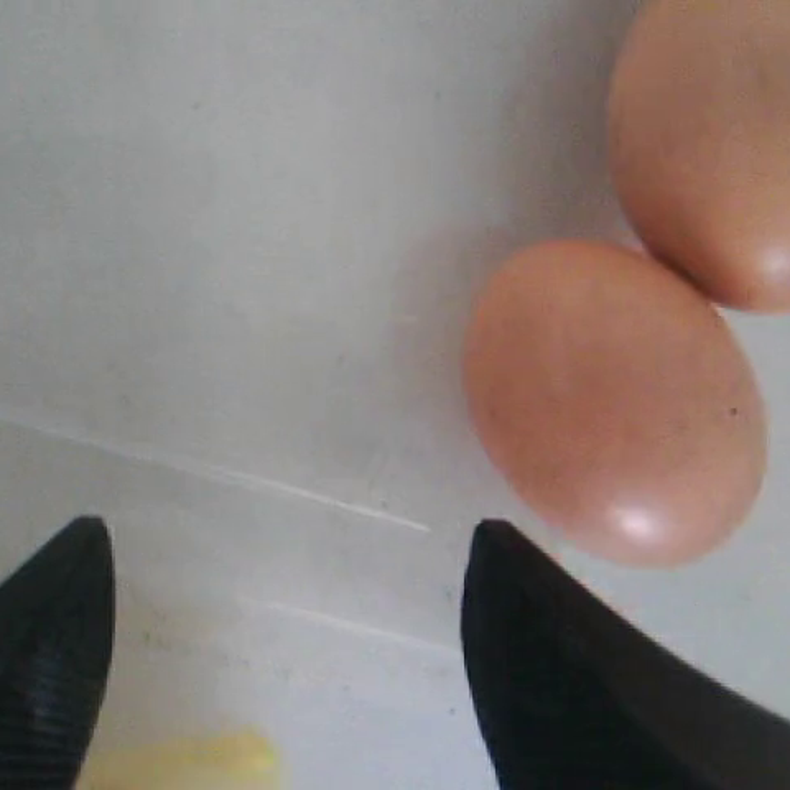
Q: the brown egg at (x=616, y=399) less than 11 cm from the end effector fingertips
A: yes
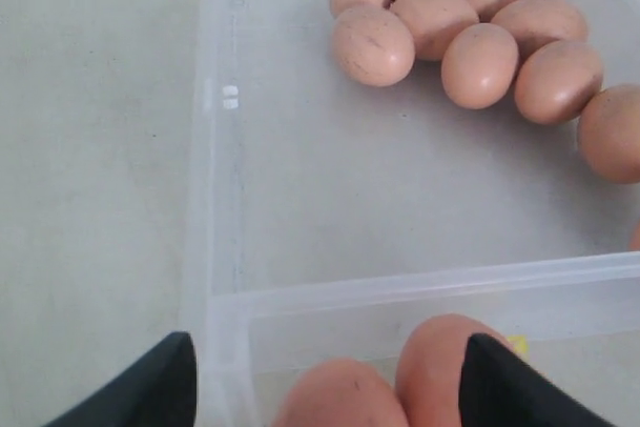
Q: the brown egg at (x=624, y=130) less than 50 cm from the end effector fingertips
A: yes
